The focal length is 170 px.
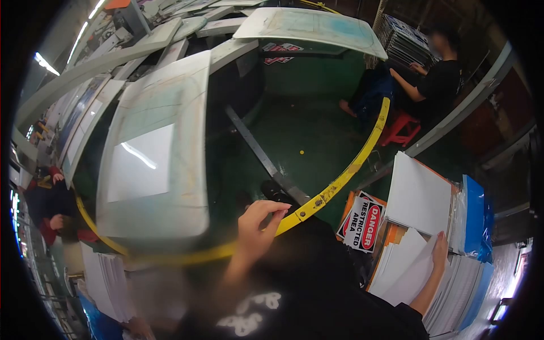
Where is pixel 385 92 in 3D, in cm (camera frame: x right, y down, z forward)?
(60.9, -44.3, 74.3)

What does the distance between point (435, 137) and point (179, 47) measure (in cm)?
135.4

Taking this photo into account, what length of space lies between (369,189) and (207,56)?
133.8 centimetres

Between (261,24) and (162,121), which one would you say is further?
(261,24)

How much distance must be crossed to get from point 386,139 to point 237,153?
1.280m

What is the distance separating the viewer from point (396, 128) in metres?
1.176

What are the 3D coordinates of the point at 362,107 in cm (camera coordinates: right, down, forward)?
(57.0, -43.2, 97.6)

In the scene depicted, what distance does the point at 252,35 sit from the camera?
691 mm

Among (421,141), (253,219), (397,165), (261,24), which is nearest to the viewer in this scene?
(253,219)

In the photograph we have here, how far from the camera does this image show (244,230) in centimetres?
26.6

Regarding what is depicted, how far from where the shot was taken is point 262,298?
23.2 centimetres

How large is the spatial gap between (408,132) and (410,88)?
27.37 inches

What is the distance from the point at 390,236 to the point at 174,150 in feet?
2.512

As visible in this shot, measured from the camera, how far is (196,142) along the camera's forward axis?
0.488 metres

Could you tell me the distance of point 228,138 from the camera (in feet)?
3.887

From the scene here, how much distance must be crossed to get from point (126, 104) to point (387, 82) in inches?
57.78

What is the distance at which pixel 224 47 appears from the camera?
748 millimetres

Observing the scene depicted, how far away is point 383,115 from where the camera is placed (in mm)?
685

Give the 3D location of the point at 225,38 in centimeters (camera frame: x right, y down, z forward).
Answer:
(-54.3, -147.4, 141.6)

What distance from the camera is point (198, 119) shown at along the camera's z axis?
0.517 m

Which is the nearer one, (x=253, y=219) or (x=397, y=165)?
(x=253, y=219)

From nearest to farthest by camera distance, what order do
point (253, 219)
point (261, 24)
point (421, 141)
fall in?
point (253, 219)
point (421, 141)
point (261, 24)
